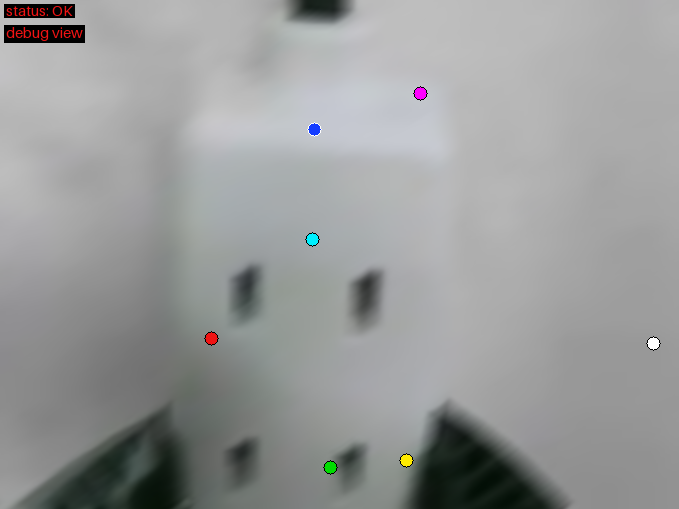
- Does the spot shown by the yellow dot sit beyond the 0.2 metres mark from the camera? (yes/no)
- no
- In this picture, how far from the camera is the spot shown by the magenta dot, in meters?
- ~0.104 metres
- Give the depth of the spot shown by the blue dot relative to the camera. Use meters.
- ~0.100 metres
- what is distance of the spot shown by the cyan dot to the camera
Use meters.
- ~0.103 metres
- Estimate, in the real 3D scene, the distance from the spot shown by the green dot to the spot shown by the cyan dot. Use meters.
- ~0.028 metres
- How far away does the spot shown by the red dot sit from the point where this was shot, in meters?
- ~0.109 metres
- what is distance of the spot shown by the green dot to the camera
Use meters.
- ~0.115 metres
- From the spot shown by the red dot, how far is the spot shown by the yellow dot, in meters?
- ~0.026 metres
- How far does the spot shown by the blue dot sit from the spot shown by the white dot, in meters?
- ~0.055 metres
